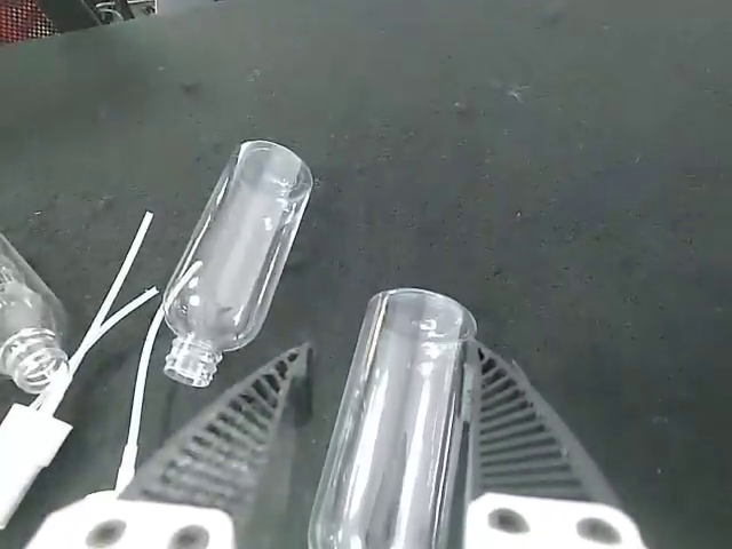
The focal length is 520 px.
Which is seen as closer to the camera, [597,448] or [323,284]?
[597,448]

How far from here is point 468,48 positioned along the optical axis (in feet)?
0.98

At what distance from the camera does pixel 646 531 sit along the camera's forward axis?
161 mm

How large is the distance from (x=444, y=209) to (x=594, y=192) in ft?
0.22

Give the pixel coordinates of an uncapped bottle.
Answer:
(399, 424)

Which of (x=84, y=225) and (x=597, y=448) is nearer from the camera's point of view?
(x=597, y=448)

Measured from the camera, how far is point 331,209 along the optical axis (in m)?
0.25

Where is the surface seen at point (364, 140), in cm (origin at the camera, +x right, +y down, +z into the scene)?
(0.3, -6.7, 27.1)

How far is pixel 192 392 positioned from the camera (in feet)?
0.68

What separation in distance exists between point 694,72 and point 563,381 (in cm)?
18.4

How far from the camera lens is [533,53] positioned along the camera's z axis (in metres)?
0.29

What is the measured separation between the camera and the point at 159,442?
20.0 centimetres

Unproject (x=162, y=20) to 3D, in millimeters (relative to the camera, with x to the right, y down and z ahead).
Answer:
(-138, -174, 366)

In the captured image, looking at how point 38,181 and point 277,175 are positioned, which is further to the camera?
point 38,181

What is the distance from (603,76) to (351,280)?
0.569 ft

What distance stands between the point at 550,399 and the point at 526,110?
15.1 cm

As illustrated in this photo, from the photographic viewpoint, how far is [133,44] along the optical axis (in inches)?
13.94

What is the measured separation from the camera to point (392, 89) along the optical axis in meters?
0.29
